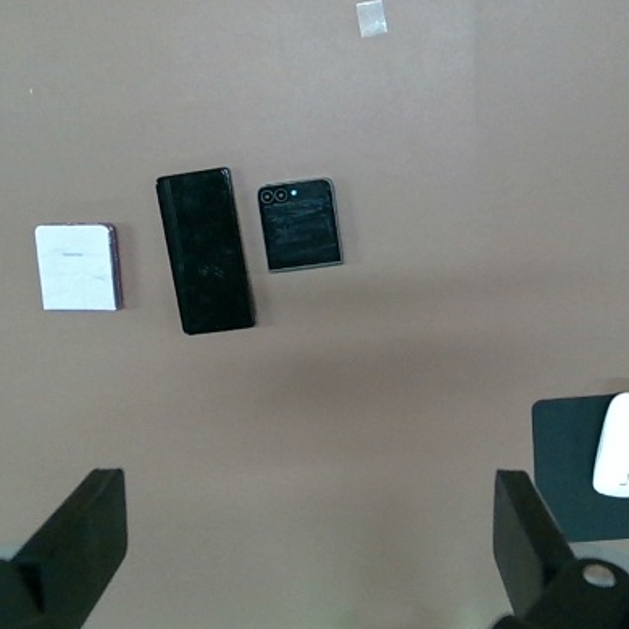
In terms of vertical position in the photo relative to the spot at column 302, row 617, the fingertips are further up.
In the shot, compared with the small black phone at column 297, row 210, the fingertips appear lower.
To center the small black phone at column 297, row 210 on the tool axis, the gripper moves 4.1 cm to the left and 6.1 cm up.
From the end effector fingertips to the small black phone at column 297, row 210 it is 44.7 cm.
